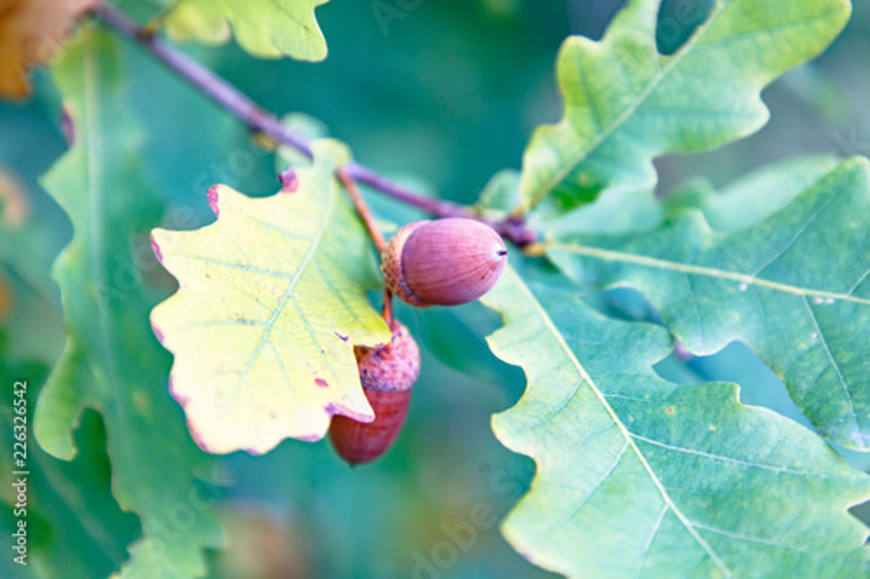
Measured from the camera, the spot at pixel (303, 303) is 20 cm away.
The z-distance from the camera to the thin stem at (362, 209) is 23 cm.
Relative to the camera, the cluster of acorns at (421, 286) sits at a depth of 21 cm.
